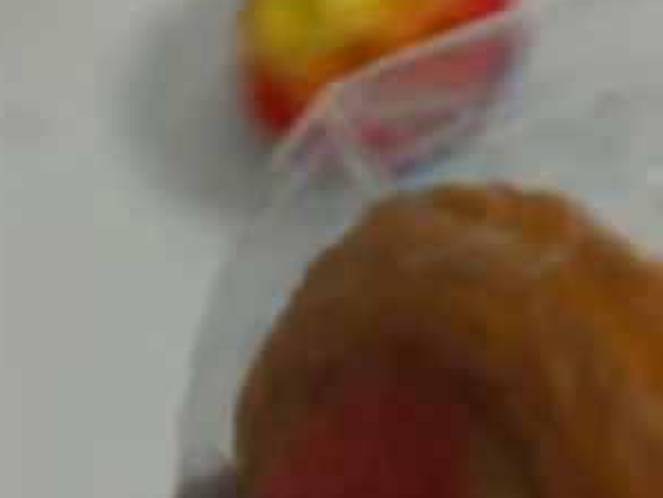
The distance between the lens and point (141,307) is 33cm.
The photo places point (99,456) at a depth of 32cm.
A string stretched from point (143,14) to point (101,130) would measure 3cm.
In camera coordinates, point (92,269) has a depth of 33cm.
Relative to the camera, point (195,266) sits at a depth of 33cm.
From the viewpoint of this photo, point (143,14) is 34cm away.
The camera sees point (177,271) at a depth of 33cm.
